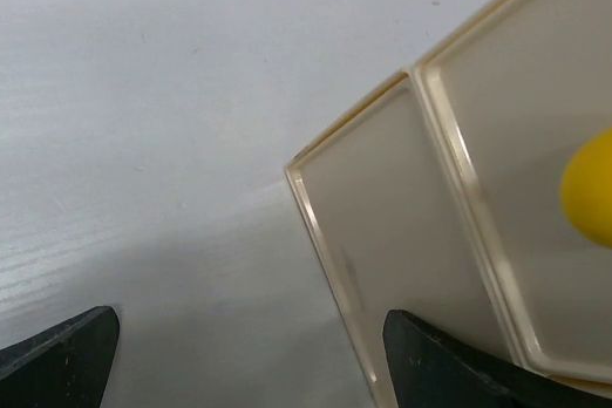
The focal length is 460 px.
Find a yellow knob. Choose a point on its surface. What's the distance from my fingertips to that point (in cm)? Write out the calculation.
Where the fingertips would meet: at (250, 318), depth ≈ 14.9 cm
Yellow knob: at (604, 183), depth ≈ 6.6 cm
Forward = object depth − fingertip depth = 6.6 − 14.9 = -8.3 cm
Right of the fingertips ≈ 5.5 cm
Down from the fingertips ≈ -2.9 cm
Distance = √(forward² + right² + down²) = √((-8.3)² + 5.5² + (-2.9)²) = 10.4 cm
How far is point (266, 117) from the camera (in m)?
0.17
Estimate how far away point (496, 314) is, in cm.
10.5
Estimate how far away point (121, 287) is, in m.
0.15
